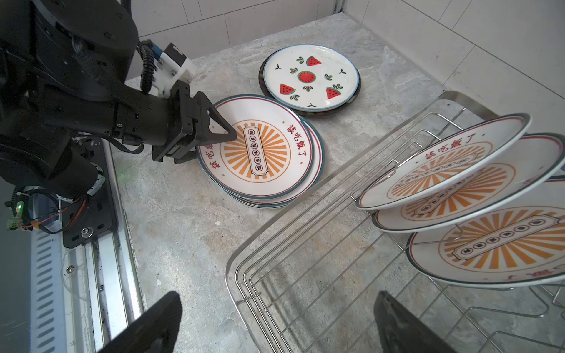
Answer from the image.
Input: my fingertips and the dish rack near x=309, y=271: how far apart? Reply in plain English.
Output: Right now, the dish rack is 21 cm from the gripper tips.
